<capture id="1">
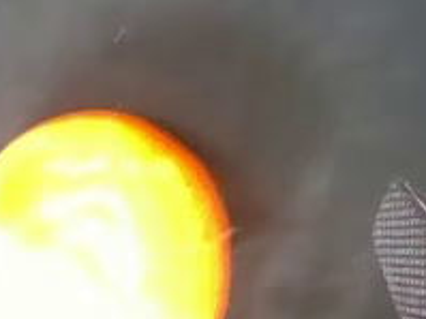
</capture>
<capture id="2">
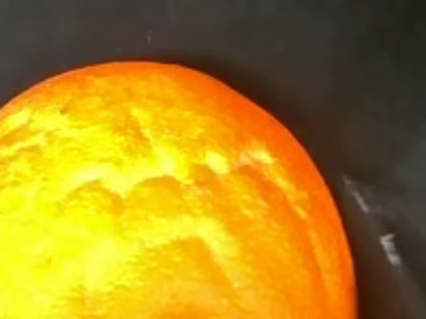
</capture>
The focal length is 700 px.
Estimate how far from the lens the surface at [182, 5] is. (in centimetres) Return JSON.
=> {"answer_cm": 12.0}
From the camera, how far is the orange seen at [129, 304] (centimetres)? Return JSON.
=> {"answer_cm": 8.6}
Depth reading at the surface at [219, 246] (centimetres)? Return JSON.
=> {"answer_cm": 9.2}
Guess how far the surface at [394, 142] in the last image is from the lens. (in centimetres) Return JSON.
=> {"answer_cm": 14.1}
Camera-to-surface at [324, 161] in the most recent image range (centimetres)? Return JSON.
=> {"answer_cm": 14.4}
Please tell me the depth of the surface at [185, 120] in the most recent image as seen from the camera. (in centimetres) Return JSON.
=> {"answer_cm": 10.1}
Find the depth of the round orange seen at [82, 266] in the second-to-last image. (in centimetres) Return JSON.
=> {"answer_cm": 15.0}
